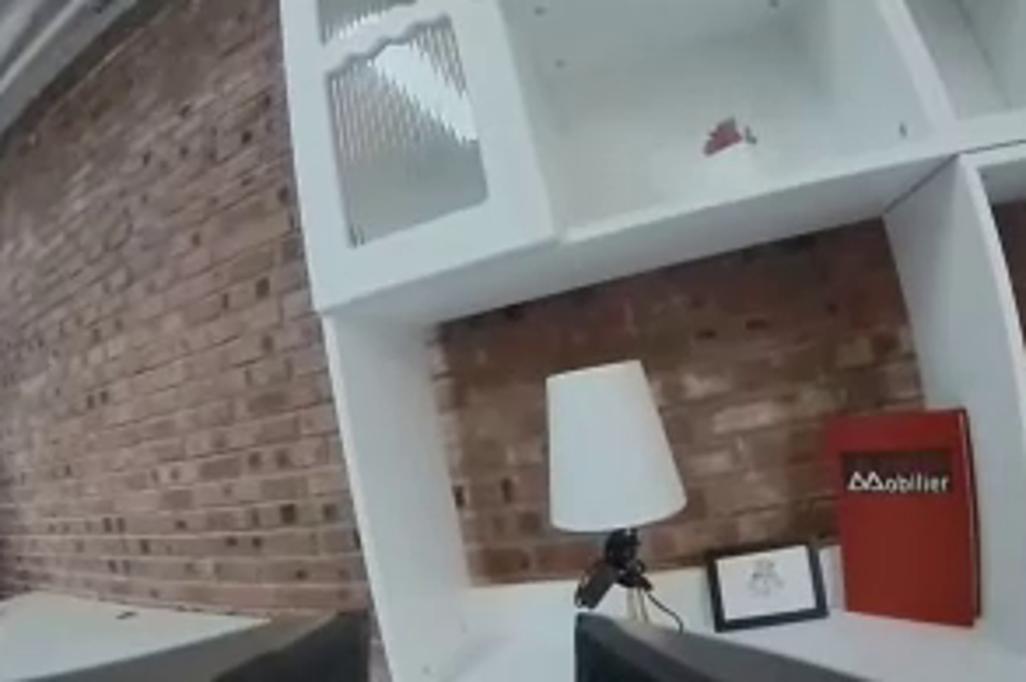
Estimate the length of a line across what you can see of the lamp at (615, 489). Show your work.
True size ≈ 14.8 cm
Edge pixels: (550, 492), (683, 487)
Size in pixels = √((683 - 550)² + (492 - 487)²) = 133 px
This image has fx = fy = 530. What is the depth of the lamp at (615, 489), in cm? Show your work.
Depth = focal length × true size / size in pixels = 530 × 14.8 / 133 = 59.0 cm
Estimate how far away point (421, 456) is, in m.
0.770
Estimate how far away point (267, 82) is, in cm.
110.3
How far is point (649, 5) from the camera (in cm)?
60.6
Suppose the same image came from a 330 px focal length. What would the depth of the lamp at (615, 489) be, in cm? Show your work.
Depth = focal length × true size / size in pixels = 330 × 14.8 / 133 = 36.7 cm
